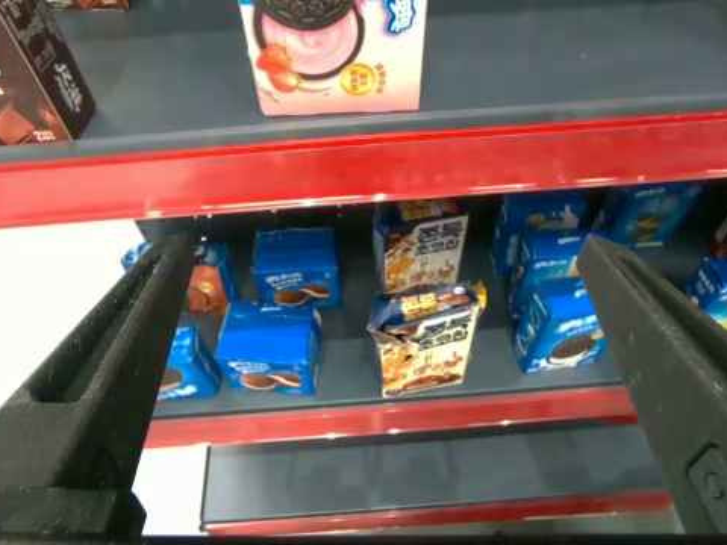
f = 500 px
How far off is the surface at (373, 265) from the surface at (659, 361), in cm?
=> About 61.7 cm, straight-line.
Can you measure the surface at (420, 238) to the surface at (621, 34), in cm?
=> approx 30.0 cm
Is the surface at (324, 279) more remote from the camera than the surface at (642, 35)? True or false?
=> true
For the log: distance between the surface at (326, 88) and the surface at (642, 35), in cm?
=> Best guess: 22.7 cm.
